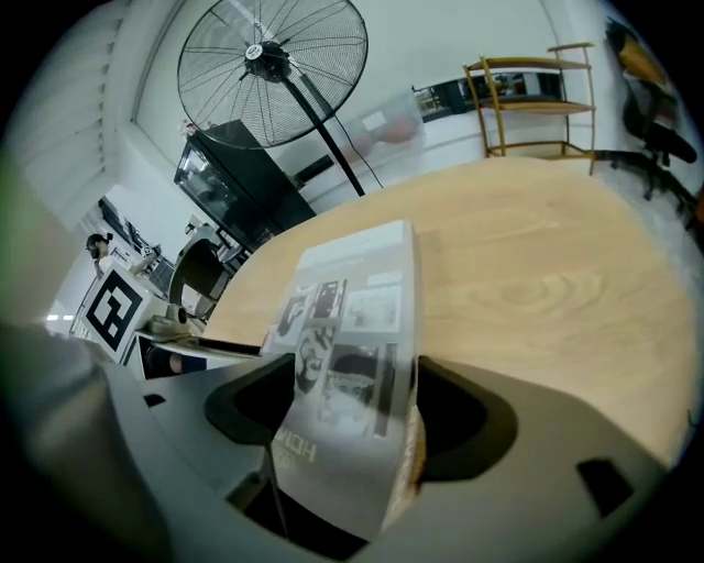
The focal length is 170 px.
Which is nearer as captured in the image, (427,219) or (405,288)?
(405,288)

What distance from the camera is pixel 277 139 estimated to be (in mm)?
532

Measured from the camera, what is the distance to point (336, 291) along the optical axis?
161mm

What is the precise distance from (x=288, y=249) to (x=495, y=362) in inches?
16.46

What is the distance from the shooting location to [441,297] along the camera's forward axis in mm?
140

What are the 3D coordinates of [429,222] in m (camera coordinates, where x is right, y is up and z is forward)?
(0.103, 0.073, 0.202)

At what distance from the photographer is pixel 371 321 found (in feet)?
0.36

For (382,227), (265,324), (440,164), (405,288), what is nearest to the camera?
(405,288)

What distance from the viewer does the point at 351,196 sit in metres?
1.12

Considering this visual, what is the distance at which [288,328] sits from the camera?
0.448 ft

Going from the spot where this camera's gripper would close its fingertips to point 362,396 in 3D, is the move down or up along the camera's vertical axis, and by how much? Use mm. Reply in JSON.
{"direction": "down", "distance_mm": 22}

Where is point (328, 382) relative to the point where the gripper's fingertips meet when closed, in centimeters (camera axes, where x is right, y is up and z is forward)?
(-1.1, -2.6, 0.6)

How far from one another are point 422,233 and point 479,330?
13.3cm

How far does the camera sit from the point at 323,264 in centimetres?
20.0

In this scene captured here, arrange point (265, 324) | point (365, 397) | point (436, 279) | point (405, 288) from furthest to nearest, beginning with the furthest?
1. point (265, 324)
2. point (436, 279)
3. point (405, 288)
4. point (365, 397)

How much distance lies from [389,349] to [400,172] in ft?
3.67

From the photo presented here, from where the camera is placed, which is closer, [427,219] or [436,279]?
[436,279]

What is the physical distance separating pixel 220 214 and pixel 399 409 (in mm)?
1210

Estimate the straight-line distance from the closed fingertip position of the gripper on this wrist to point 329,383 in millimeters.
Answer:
33

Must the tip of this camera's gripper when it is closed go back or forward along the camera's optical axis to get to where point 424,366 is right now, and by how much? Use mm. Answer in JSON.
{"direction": "back", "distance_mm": 39}

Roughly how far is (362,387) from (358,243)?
5.80 inches

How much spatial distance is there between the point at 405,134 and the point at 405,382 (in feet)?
3.34

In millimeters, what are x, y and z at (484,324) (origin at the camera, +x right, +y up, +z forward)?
(104, -37, 107)

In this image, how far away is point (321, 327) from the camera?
125mm

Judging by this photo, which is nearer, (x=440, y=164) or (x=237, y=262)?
(x=440, y=164)

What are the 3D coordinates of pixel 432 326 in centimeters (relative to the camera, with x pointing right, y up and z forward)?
(6.9, -4.2, 13.1)

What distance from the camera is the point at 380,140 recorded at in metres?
0.73
